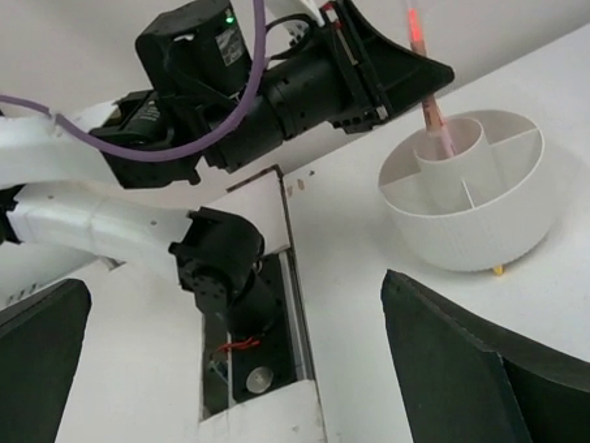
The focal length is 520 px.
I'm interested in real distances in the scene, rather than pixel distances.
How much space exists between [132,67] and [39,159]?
284 millimetres

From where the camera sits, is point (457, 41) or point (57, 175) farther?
point (457, 41)

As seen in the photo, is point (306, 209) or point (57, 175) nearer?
point (57, 175)

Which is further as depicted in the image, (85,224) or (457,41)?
(457,41)

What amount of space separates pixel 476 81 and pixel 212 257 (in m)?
0.471

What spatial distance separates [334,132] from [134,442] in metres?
0.502

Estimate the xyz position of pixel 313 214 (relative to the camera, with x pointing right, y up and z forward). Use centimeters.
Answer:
(2.3, 1.0, 68.6)

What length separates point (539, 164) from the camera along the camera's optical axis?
16.96 inches

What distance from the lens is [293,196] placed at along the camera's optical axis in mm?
739

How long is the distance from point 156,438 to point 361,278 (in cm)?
27.5

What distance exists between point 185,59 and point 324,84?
0.346ft

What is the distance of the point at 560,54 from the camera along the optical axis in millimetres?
686

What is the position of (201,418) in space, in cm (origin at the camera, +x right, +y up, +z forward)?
(-9.7, -20.3, 52.2)

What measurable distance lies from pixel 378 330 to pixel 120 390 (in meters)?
0.327

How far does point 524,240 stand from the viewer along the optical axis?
45.8 cm

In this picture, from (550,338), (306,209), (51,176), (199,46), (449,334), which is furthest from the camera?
(306,209)

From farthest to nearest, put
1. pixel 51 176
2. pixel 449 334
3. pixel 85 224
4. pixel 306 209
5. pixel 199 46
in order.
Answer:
pixel 306 209 → pixel 85 224 → pixel 51 176 → pixel 199 46 → pixel 449 334

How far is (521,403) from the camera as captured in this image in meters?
0.076

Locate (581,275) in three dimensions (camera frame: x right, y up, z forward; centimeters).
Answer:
(23.9, -4.5, 44.9)

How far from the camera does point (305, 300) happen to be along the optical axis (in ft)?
1.900

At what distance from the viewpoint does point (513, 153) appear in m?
0.472

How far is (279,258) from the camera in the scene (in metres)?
0.649

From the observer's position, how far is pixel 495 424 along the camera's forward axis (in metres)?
0.084
